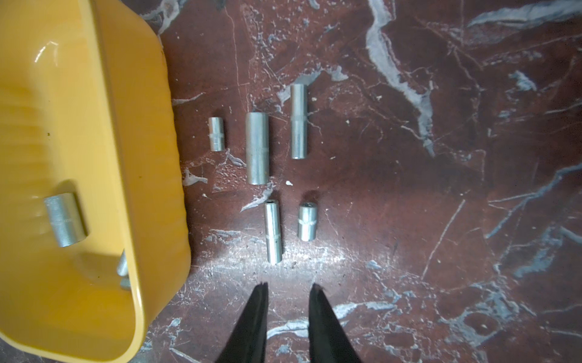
more distant: pixel <461, 24> or pixel <86, 290>: pixel <86, 290>
more distant: pixel <490, 86> or pixel <218, 330>: pixel <218, 330>
more distant: pixel <195, 348> or pixel <462, 263>: pixel <195, 348>
